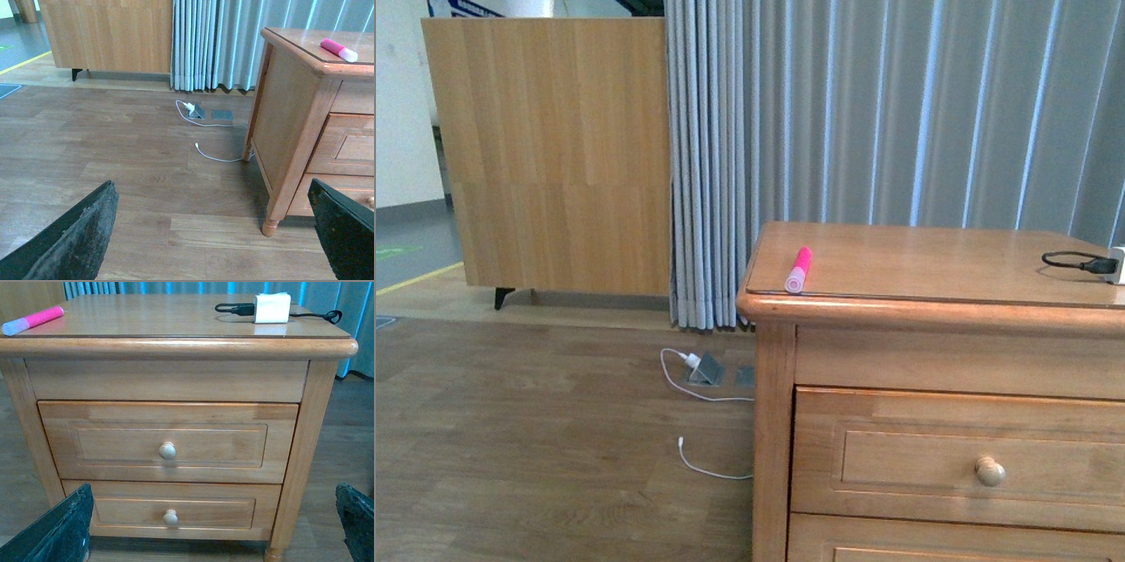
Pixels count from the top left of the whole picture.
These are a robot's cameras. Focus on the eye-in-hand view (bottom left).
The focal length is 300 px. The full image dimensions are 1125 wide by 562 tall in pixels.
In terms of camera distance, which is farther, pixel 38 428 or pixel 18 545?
pixel 38 428

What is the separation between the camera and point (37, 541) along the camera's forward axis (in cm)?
7.2

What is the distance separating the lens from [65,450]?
1.536 feet

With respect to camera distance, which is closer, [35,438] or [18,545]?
[18,545]

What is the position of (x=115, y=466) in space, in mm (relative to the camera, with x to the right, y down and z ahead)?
(-117, 73, 482)

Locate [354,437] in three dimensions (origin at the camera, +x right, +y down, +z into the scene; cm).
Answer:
(63.7, 5.7, 112.3)

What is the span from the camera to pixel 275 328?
400 mm

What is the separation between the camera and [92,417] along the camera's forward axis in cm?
43.3

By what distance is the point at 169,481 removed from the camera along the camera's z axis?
0.492 metres

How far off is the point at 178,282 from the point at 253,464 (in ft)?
4.122

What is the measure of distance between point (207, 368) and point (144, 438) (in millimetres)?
145

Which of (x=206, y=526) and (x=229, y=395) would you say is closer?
(x=229, y=395)

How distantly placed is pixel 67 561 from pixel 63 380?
362mm

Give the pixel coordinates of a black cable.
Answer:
(245, 310)

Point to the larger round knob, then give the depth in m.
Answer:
(167, 451), 0.441 m

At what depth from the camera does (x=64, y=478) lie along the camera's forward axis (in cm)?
50.2

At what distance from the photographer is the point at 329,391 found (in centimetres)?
40.2

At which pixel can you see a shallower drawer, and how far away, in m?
[173, 514], 0.520 m

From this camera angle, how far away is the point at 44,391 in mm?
416

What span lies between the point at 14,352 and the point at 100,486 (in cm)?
25.1
